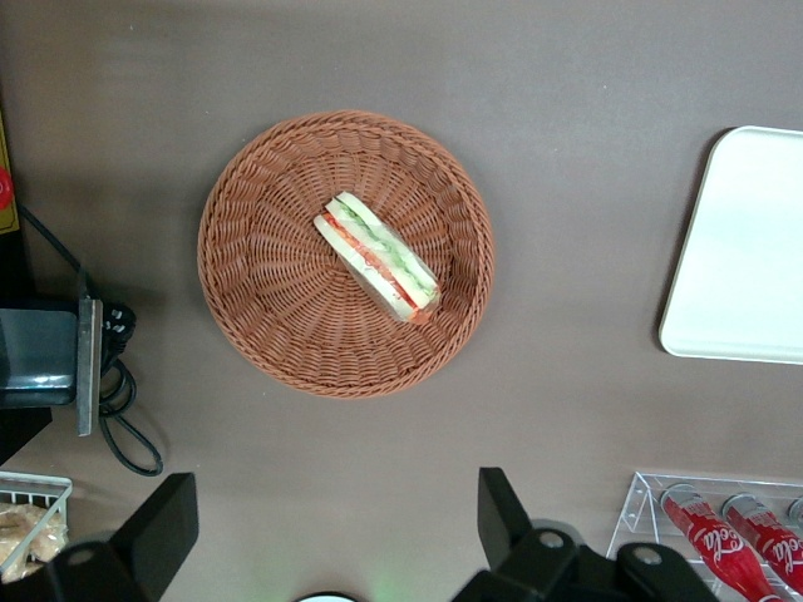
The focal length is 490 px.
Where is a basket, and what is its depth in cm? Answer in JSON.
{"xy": [285, 301], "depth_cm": 53.3}
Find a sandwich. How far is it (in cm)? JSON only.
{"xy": [399, 281], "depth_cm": 43.2}
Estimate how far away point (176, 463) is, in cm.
61.2
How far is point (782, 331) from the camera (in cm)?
59.6
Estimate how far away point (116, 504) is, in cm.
62.9
